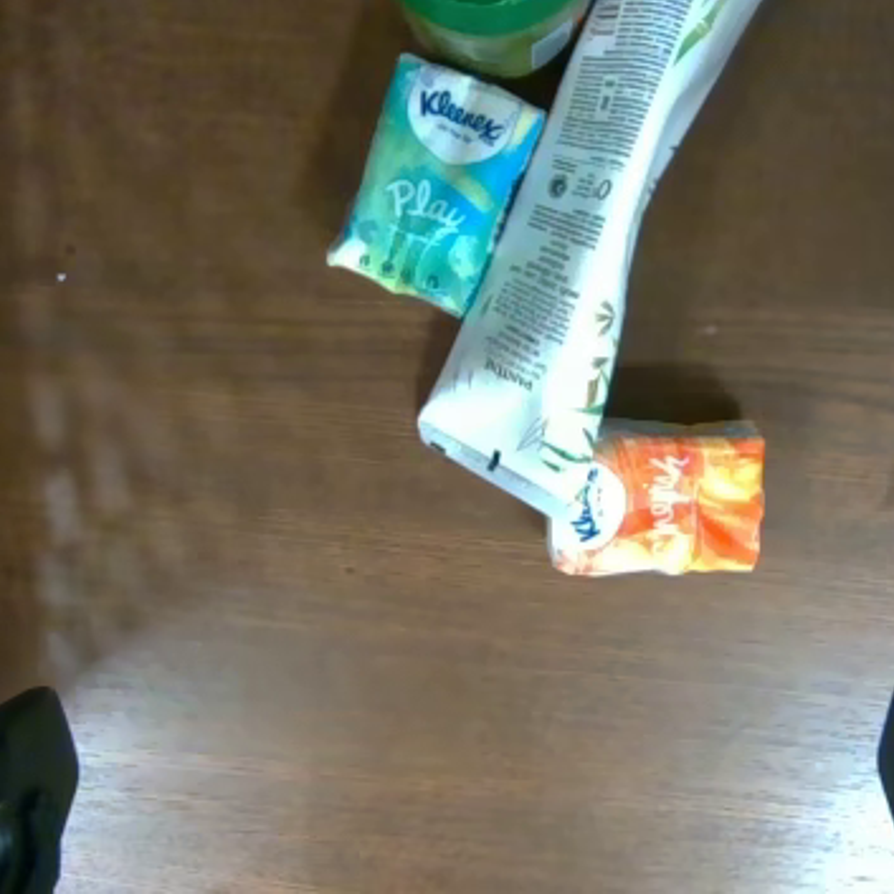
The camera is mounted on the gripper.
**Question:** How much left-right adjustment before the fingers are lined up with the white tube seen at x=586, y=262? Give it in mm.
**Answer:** It's 32 mm to the right.

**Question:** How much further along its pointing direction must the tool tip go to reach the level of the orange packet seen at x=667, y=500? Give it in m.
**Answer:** About 0.181 m.

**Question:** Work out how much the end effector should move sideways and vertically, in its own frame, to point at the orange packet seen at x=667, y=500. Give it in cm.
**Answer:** Shift 6.5 cm to the right and 7.5 cm down.

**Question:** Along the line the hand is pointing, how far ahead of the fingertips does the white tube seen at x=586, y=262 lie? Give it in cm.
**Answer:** Around 18.2 cm forward.

